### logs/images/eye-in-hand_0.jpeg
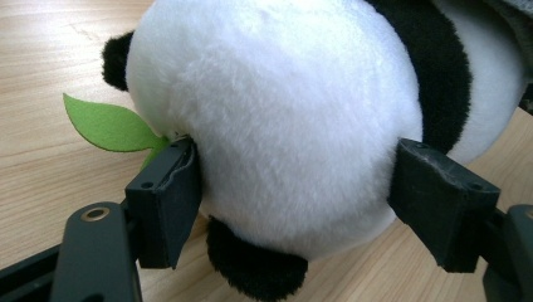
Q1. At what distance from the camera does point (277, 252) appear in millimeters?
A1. Approx. 106mm

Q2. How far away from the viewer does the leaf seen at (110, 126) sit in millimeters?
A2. Approx. 165mm

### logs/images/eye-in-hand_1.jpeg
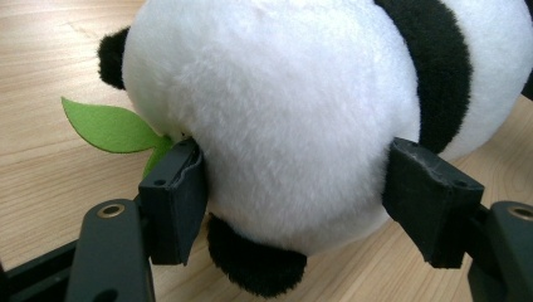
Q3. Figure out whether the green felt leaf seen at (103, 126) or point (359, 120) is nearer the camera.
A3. Point (359, 120)

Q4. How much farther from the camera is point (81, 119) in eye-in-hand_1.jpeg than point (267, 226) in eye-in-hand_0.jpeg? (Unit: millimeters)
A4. 65mm

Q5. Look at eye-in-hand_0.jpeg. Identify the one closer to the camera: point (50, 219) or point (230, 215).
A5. Point (230, 215)

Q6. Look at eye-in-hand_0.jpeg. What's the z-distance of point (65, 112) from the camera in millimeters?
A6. Approx. 164mm

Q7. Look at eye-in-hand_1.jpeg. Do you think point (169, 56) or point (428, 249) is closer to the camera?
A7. Point (428, 249)

